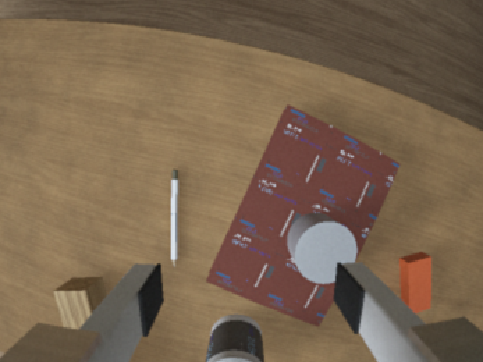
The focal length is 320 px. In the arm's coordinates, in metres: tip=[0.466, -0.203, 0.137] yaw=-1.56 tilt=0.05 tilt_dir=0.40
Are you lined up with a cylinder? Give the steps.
Cylinder: pixel (320, 247)
Where the gripper would land: (246, 219)
Offset right in the picture ~ 0.065 m
Offset up in the picture ~ -0.016 m
Picture right, in the arm's axes = (cos(yaw), sin(yaw)) = (cos(-1.56), sin(-1.56)) = (0.011, -1.000)
Picture up, in the arm's axes = (-sin(yaw), cos(yaw)) = (1.000, 0.011)
Move = offset right * picture right + offset up * picture up = 0.065 * (0.011, -1.000) + (-0.016) * (1.000, 0.011) = (-0.015, -0.065) m
New position = tip + move = (0.466, -0.203) + (-0.015, -0.065) = (0.451, -0.268) m
Distance to move = sqrt((-0.015)**2 + (-0.065)**2) = 0.067 m
Lined up (within 0.02 m)? 0.067 >= 0.02, so no
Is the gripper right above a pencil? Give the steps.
Pencil: pixel (174, 215)
Where the gripper would land: (246, 219)
Offset right in the picture ~ -0.078 m
Offset up in the picture ~ 0.000 m
Picture right, in the arm's axes = (cos(yaw), sin(yaw)) = (cos(-1.56), sin(-1.56)) = (0.011, -1.000)
Picture up, in the arm's axes = (-sin(yaw), cos(yaw)) = (1.000, 0.011)
Move = offset right * picture right + offset up * picture up = -0.078 * (0.011, -1.000) + 0.000 * (1.000, 0.011) = (-0.001, 0.078) m
New position = tip + move = (0.466, -0.203) + (-0.001, 0.078) = (0.465, -0.125) m
Distance to move = sqrt((-0.001)**2 + 0.078**2) = 0.078 m
Lined up (within 0.02 m)? 0.078 >= 0.02, so no
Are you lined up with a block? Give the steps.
Block: pixel (416, 281)
Where the gripper would land: (246, 219)
Offset right in the picture ~ 0.205 m
Offset up in the picture ~ -0.079 m
Picture right, in the arm's axes = (cos(yaw), sin(yaw)) = (cos(-1.56), sin(-1.56)) = (0.011, -1.000)
Picture up, in the arm's axes = (-sin(yaw), cos(yaw)) = (1.000, 0.011)
Move = offset right * picture right + offset up * picture up = 0.205 * (0.011, -1.000) + (-0.079) * (1.000, 0.011) = (-0.077, -0.206) m
New position = tip + move = (0.466, -0.203) + (-0.077, -0.206) = (0.389, -0.409) m
Distance to move = sqrt((-0.077)**2 + (-0.206)**2) = 0.220 m
Lined up (within 0.02 m)? 0.220 >= 0.02, so no
